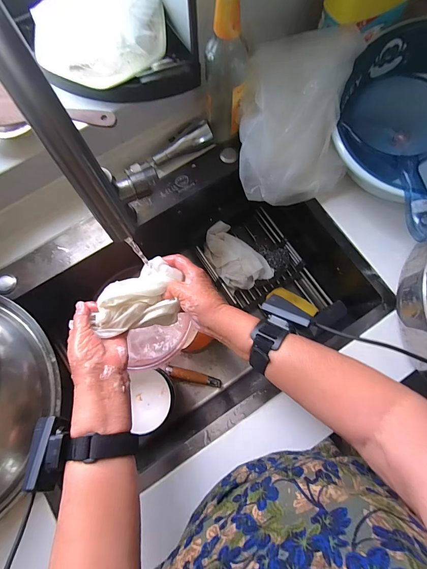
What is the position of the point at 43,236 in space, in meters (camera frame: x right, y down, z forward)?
(-0.309, -0.087, 0.530)

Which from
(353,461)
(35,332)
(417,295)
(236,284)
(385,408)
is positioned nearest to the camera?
(385,408)

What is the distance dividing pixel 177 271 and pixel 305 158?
0.282 meters

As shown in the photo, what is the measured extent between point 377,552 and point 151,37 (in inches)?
24.52

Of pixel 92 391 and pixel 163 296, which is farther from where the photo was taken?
pixel 163 296

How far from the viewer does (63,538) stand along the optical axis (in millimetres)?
269

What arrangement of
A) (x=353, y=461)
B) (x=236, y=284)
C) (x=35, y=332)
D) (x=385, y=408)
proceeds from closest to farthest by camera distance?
(x=385, y=408), (x=353, y=461), (x=35, y=332), (x=236, y=284)

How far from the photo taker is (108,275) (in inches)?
25.16

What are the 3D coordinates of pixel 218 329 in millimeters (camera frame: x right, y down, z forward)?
(6, 56, 366)

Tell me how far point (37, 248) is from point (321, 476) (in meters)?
0.550

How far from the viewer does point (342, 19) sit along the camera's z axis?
1.431 ft

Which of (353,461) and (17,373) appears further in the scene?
(17,373)

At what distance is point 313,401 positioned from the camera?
0.309 m

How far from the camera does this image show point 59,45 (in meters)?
0.434

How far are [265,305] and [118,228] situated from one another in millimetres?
222

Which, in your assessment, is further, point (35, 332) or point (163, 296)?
point (35, 332)

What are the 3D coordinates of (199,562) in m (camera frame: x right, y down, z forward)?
(-0.011, 0.213, 0.224)

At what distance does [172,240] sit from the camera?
655mm

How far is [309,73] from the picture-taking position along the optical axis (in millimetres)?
422

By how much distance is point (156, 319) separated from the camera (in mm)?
434

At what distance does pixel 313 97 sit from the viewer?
43.3 cm

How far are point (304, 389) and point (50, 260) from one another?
1.542 feet

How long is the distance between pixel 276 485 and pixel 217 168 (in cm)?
50.5
